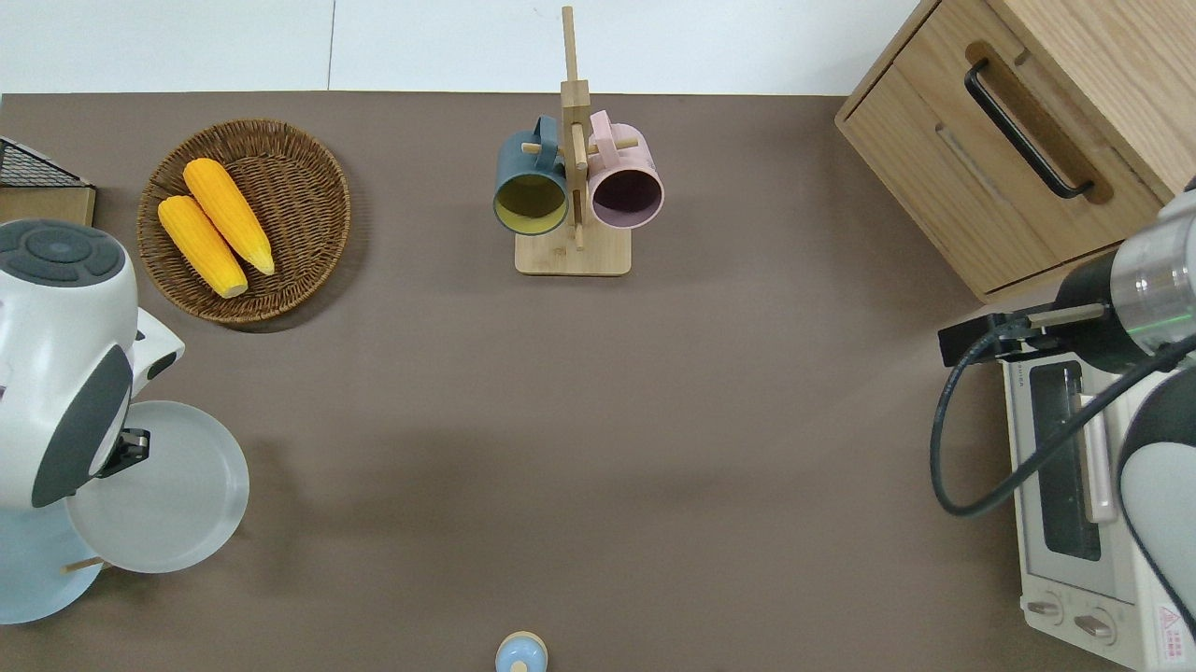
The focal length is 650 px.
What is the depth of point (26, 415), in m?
0.372
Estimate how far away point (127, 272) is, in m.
0.433
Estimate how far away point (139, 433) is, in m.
0.613
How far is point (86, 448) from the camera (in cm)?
39.6
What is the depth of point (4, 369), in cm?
37.2
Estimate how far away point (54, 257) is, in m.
0.397
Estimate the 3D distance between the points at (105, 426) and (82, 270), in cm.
9.8
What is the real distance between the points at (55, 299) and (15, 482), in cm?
10.8
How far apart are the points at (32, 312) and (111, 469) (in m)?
0.297
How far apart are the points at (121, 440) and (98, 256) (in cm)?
25.1
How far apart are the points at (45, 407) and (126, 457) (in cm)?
26.4
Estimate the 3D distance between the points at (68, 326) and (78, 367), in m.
0.026
